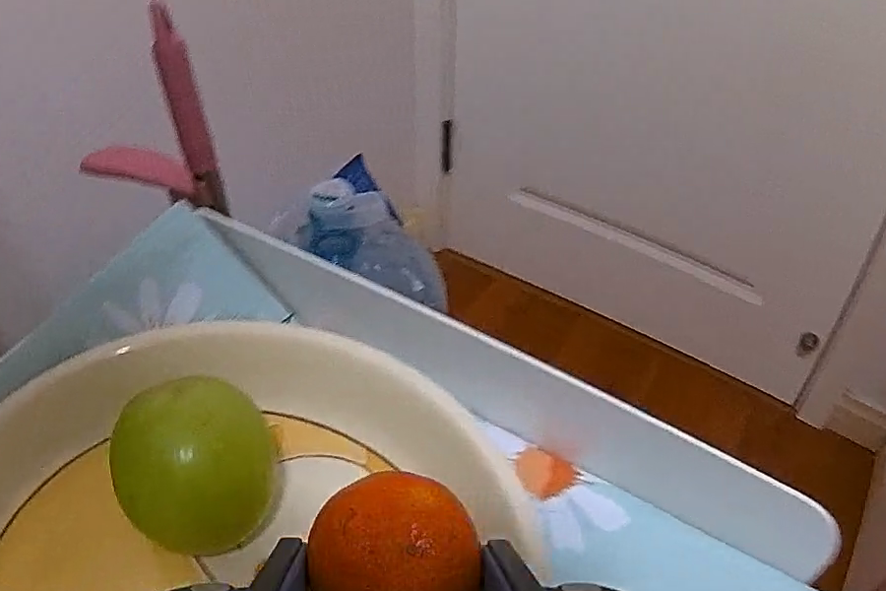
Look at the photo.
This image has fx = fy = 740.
If the photo were mistakenly rotated 180 degrees and then flipped top-to-bottom, which side of centre would the green apple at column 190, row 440 be on, left or right? Format: JSON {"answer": "right"}
Say the green apple is blown leftward. Does it drift toward the edge or the middle of the image? Format: JSON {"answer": "the edge"}
